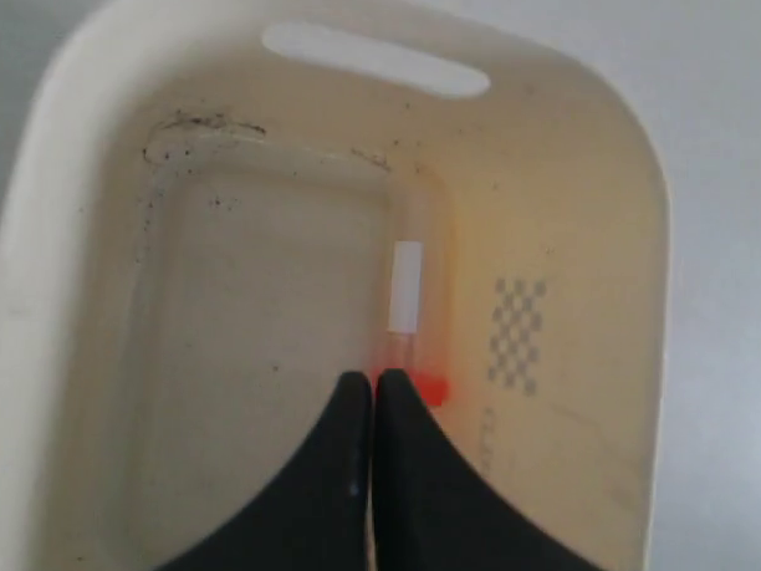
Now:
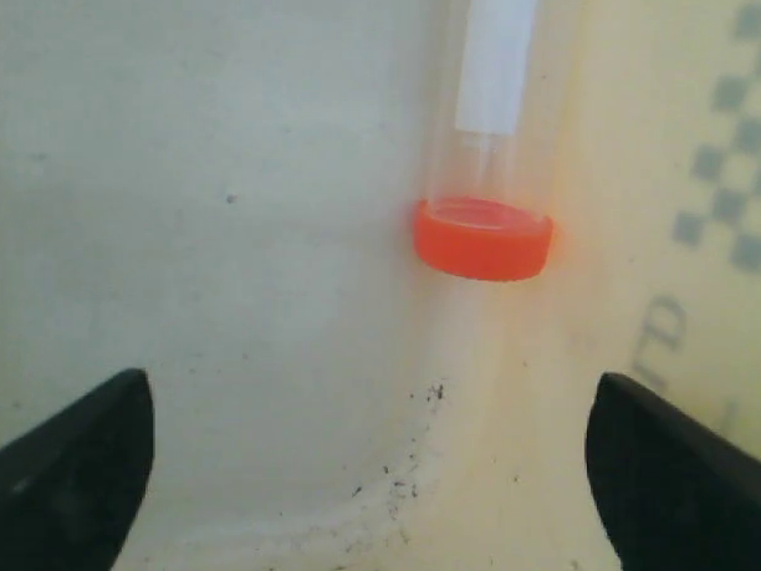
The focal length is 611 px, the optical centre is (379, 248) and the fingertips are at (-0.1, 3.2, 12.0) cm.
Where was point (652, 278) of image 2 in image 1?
[482, 399]
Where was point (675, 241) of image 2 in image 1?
[488, 380]
